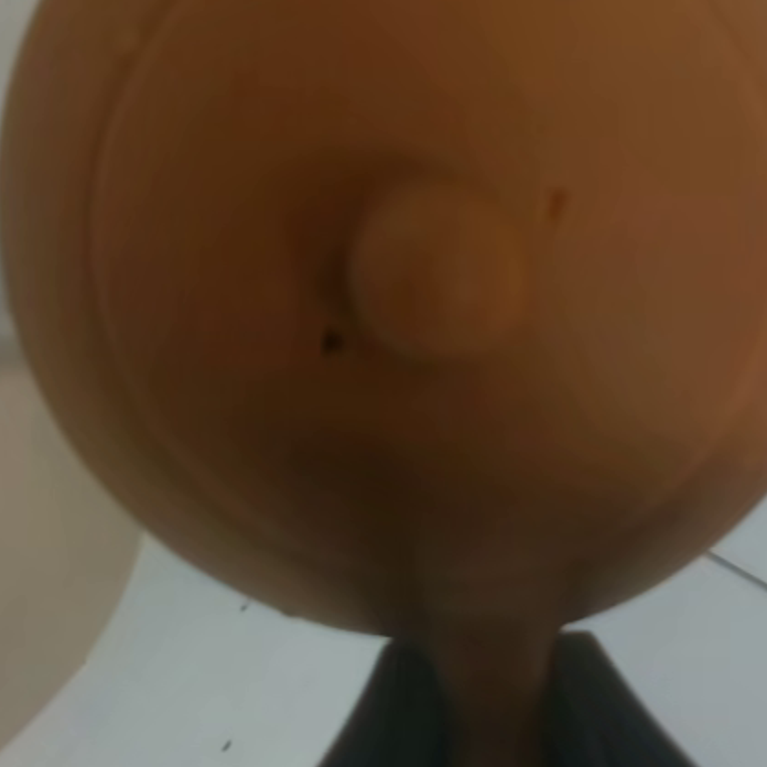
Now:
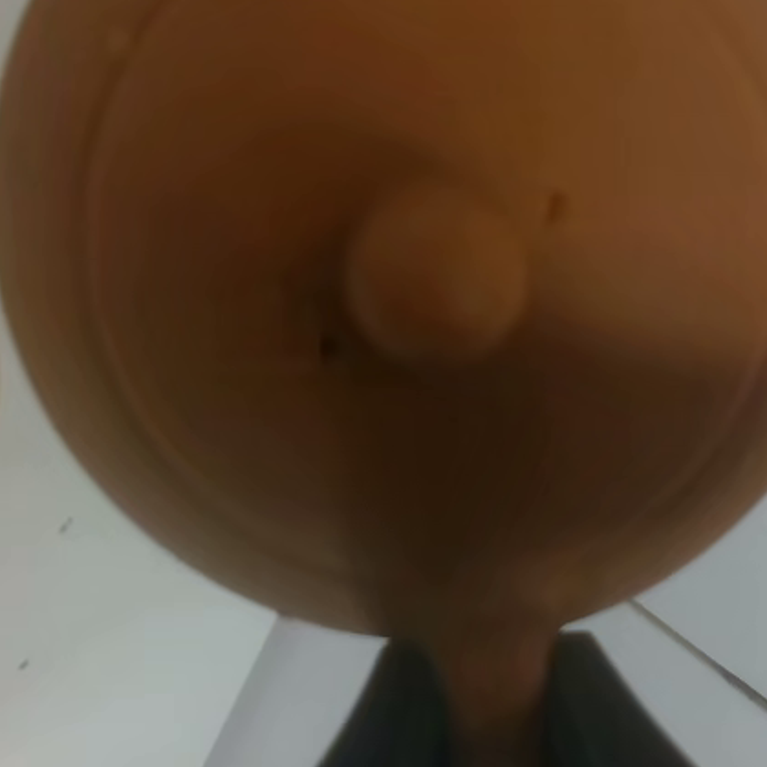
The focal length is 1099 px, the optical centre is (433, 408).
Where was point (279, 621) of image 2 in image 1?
hidden
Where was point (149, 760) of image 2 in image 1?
out of view
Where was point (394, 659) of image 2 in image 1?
on the gripper
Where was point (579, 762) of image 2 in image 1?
on the gripper
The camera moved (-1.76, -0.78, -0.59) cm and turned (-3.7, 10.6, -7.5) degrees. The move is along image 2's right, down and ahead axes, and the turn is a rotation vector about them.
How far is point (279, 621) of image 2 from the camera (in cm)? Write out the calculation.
Match in image 1: hidden, so can't triangulate
Estimated depth ~ 63.2 cm
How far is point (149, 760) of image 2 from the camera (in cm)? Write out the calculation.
Match in image 1: out of view, so can't triangulate
Estimated depth ~ 57.4 cm
